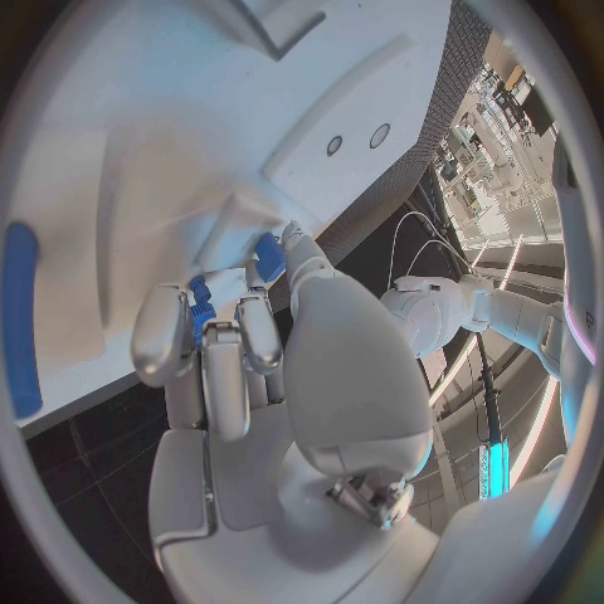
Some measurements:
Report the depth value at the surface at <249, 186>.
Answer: Maybe 8.8 cm.
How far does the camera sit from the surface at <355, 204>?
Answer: Close to 23.6 cm.
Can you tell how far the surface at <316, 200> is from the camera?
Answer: The depth is 13.8 cm.
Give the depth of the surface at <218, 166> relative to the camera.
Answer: 6.5 cm.
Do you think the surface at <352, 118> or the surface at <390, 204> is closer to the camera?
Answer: The surface at <352, 118>.
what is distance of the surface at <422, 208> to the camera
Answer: Roughly 56.4 cm.
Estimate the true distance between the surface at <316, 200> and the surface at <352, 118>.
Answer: About 6.7 cm.
